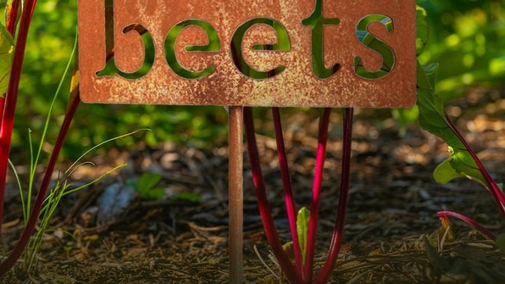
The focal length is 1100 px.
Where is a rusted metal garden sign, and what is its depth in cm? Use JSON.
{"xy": [251, 25], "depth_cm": 60.5}
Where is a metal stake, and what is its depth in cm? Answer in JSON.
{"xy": [235, 206], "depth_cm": 58.5}
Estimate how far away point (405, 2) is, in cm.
56.5
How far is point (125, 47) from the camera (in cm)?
60.9
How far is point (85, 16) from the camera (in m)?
0.620
